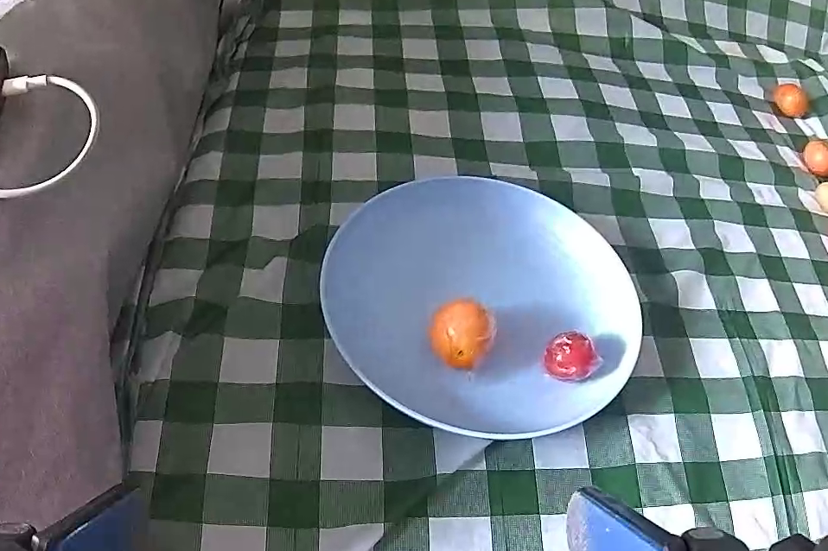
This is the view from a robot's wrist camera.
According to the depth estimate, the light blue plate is 41.6 cm from the camera.
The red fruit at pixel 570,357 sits 35.1 cm from the camera.
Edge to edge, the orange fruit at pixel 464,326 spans 3.6 cm.
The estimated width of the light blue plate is 19.6 cm.
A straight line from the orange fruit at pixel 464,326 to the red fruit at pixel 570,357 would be 6.4 cm long.
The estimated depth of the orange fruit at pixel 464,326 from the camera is 34.9 cm.
